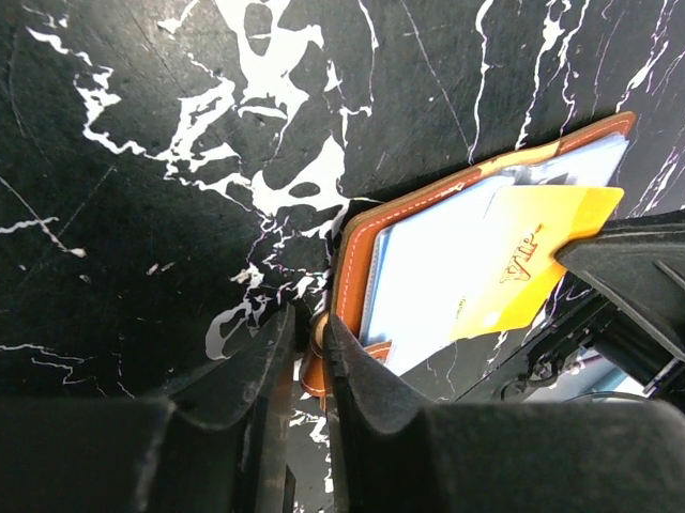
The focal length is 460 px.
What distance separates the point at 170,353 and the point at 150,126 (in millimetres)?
66

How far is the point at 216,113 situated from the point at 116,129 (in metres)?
0.020

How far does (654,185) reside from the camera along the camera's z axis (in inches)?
12.01

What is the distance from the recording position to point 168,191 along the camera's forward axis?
0.097 meters

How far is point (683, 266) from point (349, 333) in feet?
0.508

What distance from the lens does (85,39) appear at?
0.237ft

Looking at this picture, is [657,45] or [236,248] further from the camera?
[657,45]

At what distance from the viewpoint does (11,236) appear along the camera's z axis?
82 millimetres

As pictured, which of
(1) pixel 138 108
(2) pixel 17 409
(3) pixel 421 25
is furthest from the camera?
(3) pixel 421 25

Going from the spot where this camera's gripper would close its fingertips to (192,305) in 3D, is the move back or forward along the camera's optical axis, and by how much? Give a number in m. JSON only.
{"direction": "back", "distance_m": 0.028}

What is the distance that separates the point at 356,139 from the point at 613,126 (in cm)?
14.0

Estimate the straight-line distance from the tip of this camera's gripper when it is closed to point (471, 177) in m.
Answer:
0.071

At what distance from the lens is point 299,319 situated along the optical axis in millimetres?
153

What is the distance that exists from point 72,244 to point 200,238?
0.093ft

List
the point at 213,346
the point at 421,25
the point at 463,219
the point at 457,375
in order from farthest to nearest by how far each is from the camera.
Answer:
the point at 457,375, the point at 463,219, the point at 213,346, the point at 421,25

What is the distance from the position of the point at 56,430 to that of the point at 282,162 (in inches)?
3.47

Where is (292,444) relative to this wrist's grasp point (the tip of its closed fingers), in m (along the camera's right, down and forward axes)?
(-0.011, 0.066, 0.060)

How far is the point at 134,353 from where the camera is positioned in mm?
118

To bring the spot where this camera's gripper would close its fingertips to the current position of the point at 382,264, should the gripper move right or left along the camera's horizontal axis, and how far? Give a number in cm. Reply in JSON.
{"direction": "right", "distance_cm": 2.5}

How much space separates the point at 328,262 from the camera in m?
0.146

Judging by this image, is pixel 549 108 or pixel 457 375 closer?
pixel 549 108

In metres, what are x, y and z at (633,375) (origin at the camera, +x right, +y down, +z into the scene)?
(0.241, 0.099, 0.397)

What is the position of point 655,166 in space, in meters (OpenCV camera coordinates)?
(0.183, -0.053, 0.282)

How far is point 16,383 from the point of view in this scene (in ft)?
0.331

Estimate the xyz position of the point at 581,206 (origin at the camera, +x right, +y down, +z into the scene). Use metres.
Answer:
(0.092, -0.019, 0.184)

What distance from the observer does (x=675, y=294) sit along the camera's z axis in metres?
0.202

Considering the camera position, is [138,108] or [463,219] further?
[463,219]
